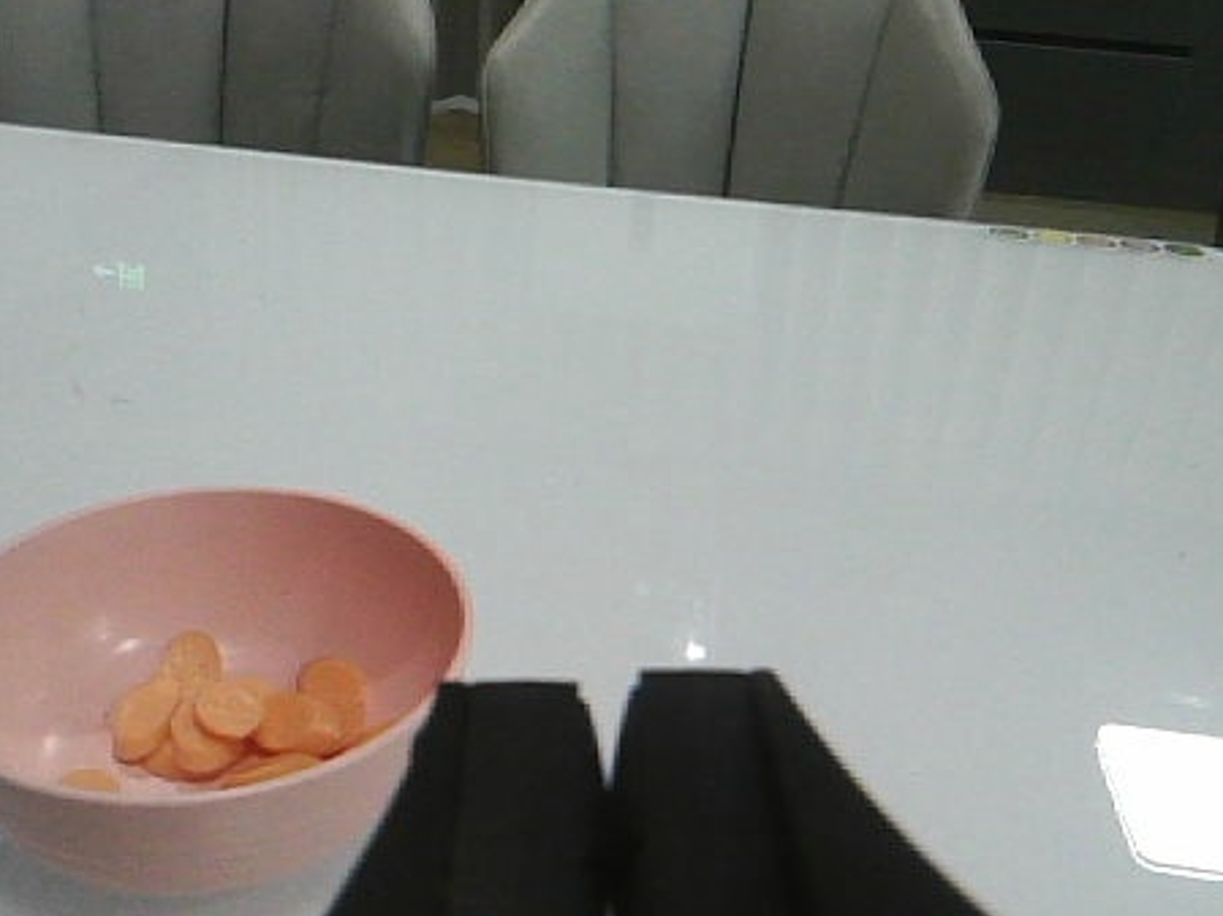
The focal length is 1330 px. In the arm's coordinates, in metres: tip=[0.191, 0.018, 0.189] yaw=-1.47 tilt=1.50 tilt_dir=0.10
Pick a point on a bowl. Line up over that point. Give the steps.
Bowl: pixel (61, 621)
Where the gripper would land: (611, 778)
Error right in the picture ≈ -0.141 m
Error up in the picture ≈ 0.214 m
Picture right, in the arm's axes = (cos(yaw), sin(yaw)) = (cos(-1.47), sin(-1.47)) = (0.101, -0.995)
Picture up, in the arm's axes = (-sin(yaw), cos(yaw)) = (0.995, 0.101)
Move = error right × picture right + error up × picture up = -0.141 × (0.101, -0.995) + 0.214 × (0.995, 0.101) = (0.199, 0.162) m
New position = tip + move = (0.191, 0.018) + (0.199, 0.162) = (0.390, 0.180) m
Length of the move = √(0.199² + 0.162²) = 0.257 m
Already lined up (within 0.02 m)? 0.257 ≥ 0.02, so no
